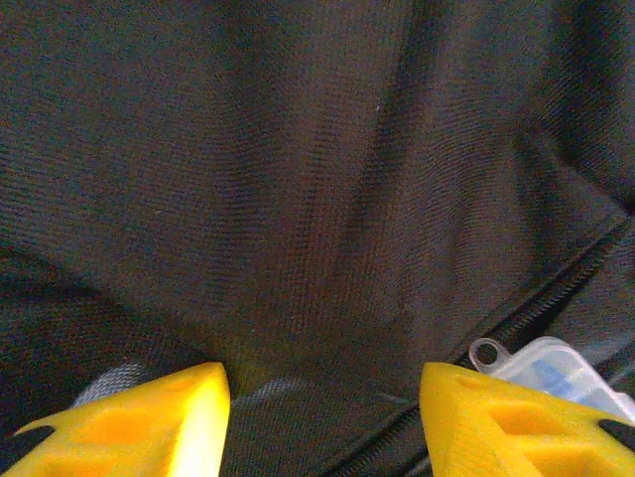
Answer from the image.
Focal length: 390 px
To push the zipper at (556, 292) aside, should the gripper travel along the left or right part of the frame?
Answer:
right
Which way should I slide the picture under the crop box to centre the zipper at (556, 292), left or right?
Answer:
left
